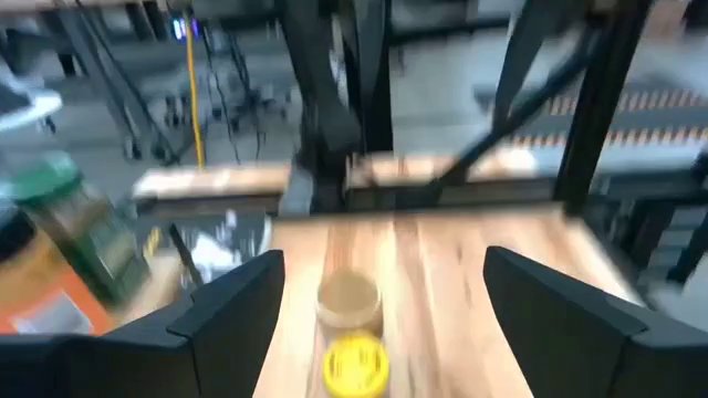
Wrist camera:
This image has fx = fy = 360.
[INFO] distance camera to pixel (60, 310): 20 centimetres.
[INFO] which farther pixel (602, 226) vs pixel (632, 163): Pixel (632, 163).
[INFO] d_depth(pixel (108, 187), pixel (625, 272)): 172 centimetres.
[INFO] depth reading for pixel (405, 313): 41 centimetres.
